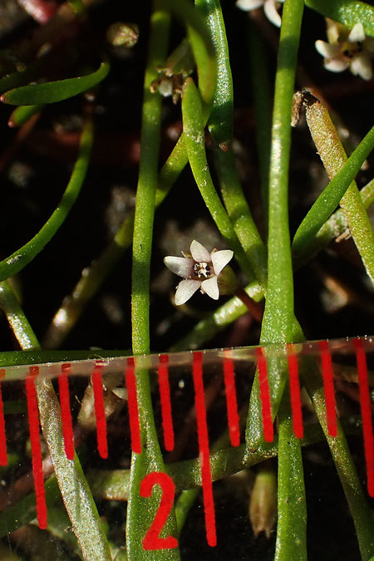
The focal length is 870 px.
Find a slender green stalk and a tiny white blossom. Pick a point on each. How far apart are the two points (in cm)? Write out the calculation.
Slender green stalk: pixel (146, 187), depth ≈ 2.7 cm
Tiny white blossom: pixel (198, 271), depth ≈ 2.7 cm
Gap across the image ≈ 0.3 cm
Depth gap = 2.7 - 2.7 = 0.0 cm
Straight-line distance = sqrt(gap across the image^2 + depth gap^2) = sqrt(0.3^2 + 0.0^2) = 0.3 cm
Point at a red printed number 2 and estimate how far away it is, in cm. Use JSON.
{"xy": [161, 511], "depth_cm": 2.5}
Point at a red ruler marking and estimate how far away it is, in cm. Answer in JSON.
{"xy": [204, 448], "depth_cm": 2.6}
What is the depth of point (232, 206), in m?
0.03
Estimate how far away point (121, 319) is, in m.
0.03
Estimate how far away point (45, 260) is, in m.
0.03
